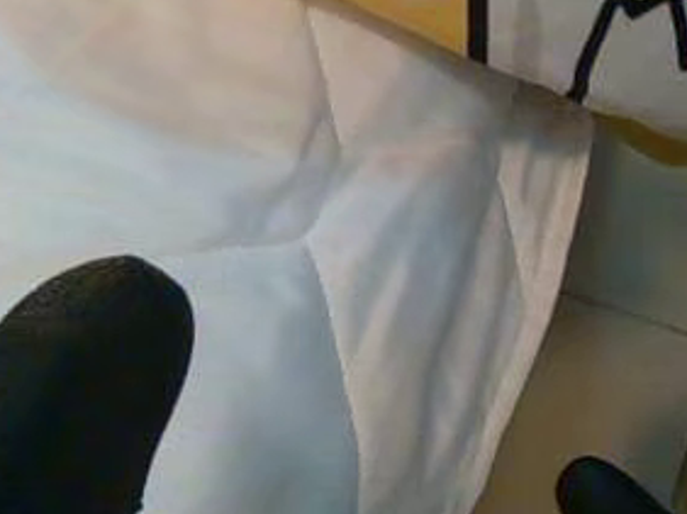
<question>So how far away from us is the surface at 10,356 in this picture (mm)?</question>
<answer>80 mm</answer>
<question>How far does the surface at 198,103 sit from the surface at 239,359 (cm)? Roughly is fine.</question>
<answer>8 cm</answer>
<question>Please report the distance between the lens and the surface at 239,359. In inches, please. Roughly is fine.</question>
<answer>11 in</answer>
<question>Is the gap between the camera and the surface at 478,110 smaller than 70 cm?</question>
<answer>yes</answer>
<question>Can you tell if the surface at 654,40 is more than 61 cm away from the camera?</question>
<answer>no</answer>
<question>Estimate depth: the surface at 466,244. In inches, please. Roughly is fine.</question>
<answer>14 in</answer>
